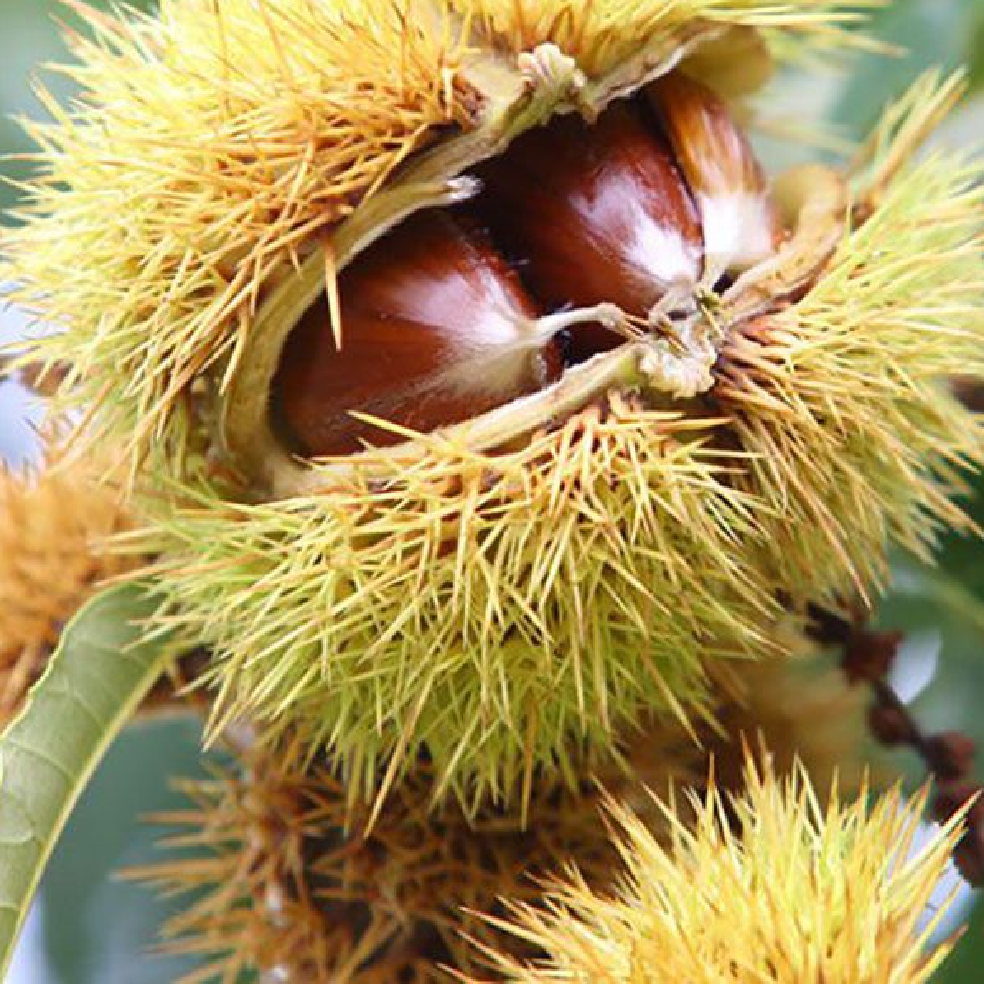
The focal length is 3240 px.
Can you estimate how far the spiny chestnut husk located at (x=503, y=285) is from the glossy chestnut seed located at (x=412, y=342)? I need it in millimetres. approximately 10 mm
For this image, determine the depth of the spiny chestnut husk located at (x=503, y=285). I need it in millimetres. approximately 271 mm
Where along the depth axis is the glossy chestnut seed located at (x=412, y=342), counting from the camera? I need it in millimetres. approximately 266 mm
